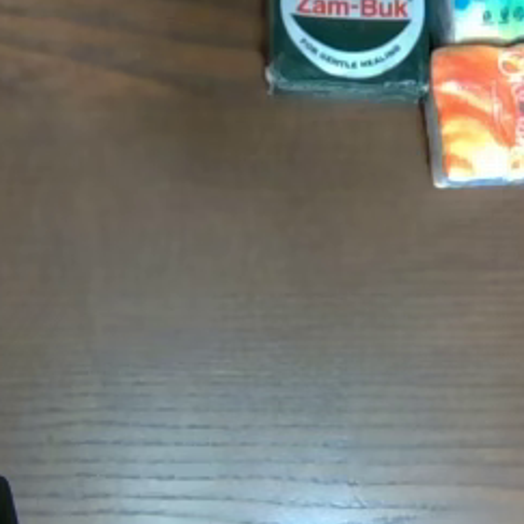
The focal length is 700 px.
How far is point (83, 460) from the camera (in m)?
0.286
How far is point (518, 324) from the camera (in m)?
0.307
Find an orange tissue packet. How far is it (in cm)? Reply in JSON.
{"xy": [522, 98], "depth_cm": 27.2}
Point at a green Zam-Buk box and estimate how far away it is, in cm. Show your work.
Location: (350, 33)
Edge pixels: (270, 8), (425, 13)
Size in pixels = √((425 − 270)² + (13 − 8)²) = 155 px
True size ≈ 6.0 cm
Distance from the camera = focal length × true size / size in pixels = 700 × 6.0 / 155 = 27.1 cm
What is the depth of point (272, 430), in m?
0.295
